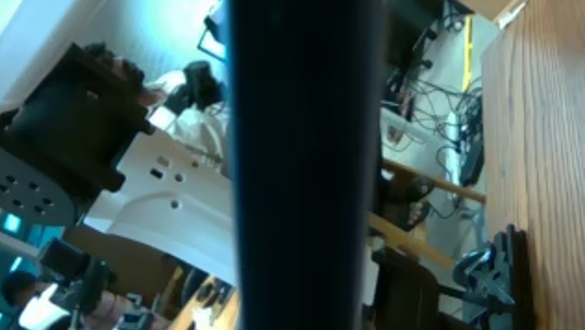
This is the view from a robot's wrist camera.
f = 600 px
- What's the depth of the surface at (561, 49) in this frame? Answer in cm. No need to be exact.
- 68 centimeters
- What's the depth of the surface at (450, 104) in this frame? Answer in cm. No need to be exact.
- 300 centimeters
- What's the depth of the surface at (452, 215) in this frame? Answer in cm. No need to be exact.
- 244 centimeters
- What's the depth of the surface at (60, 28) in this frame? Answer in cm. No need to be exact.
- 29 centimeters
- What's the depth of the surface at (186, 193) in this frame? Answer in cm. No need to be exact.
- 39 centimeters
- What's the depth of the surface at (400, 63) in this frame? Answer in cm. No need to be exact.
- 337 centimeters
